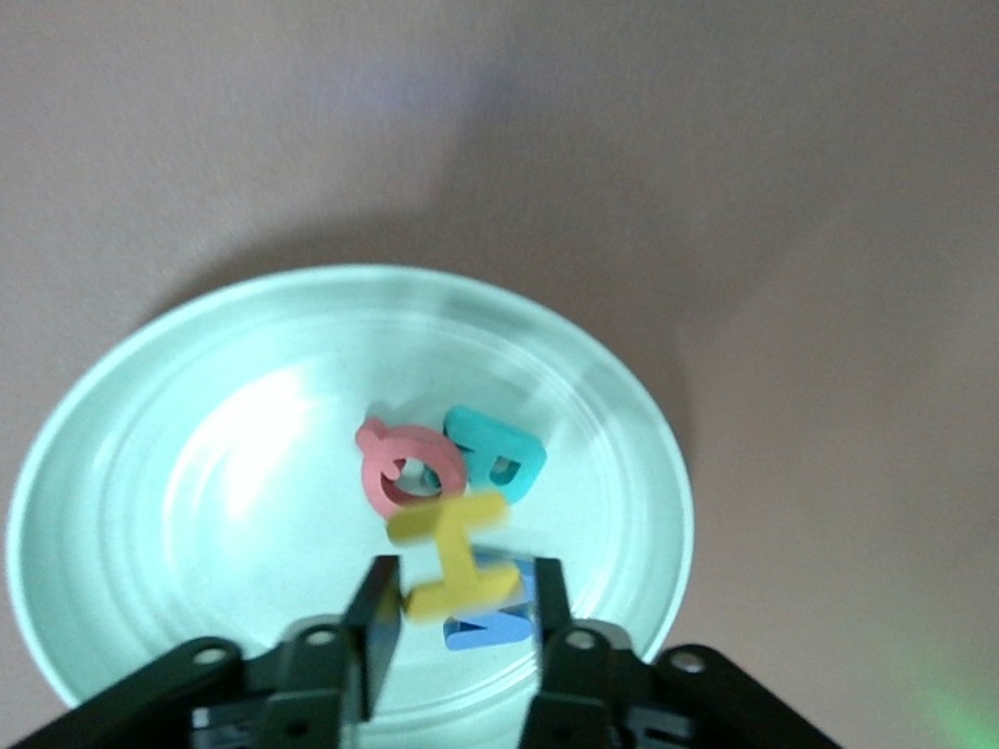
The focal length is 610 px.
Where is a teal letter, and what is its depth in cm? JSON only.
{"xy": [497, 454], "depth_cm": 18.9}
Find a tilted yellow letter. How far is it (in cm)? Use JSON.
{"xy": [453, 560], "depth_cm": 14.3}
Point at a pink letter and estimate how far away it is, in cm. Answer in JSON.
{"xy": [403, 467], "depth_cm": 18.3}
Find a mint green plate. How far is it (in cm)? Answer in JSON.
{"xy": [111, 468], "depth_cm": 17.5}
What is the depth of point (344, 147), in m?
0.16
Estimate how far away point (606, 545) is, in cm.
21.4
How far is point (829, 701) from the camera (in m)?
0.28
